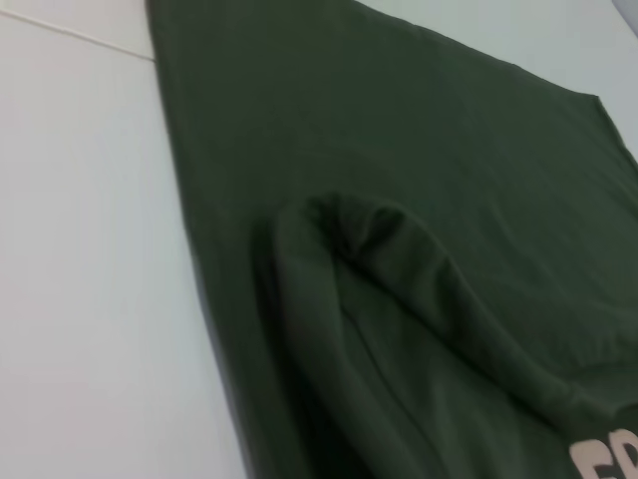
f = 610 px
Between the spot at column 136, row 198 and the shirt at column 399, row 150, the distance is 19.1 centimeters.
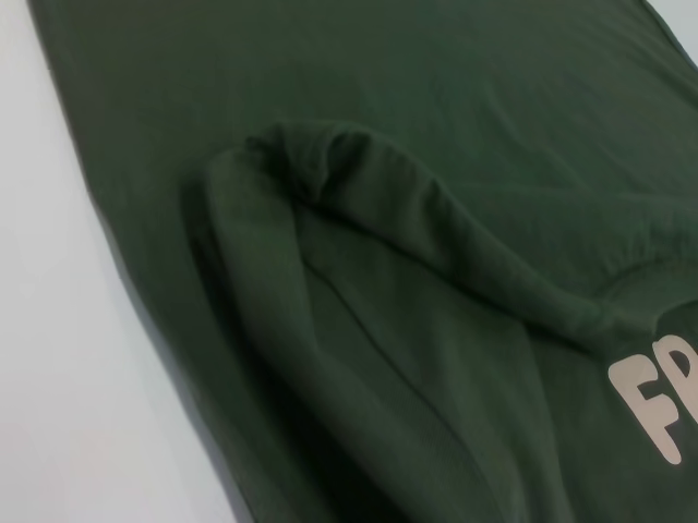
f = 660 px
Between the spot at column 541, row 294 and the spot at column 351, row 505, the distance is 13.5 centimeters.
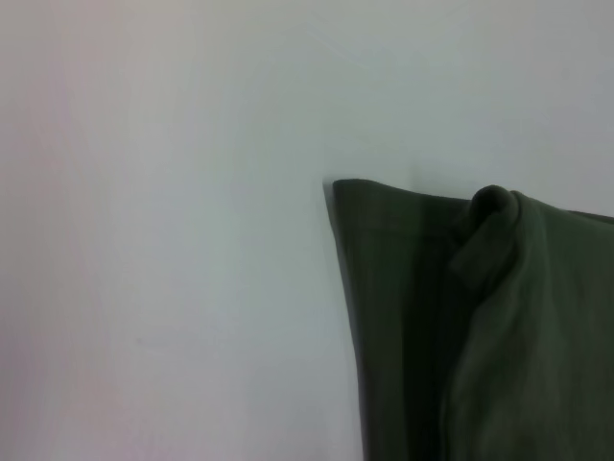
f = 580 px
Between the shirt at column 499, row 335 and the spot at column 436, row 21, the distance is 16.4 centimeters.
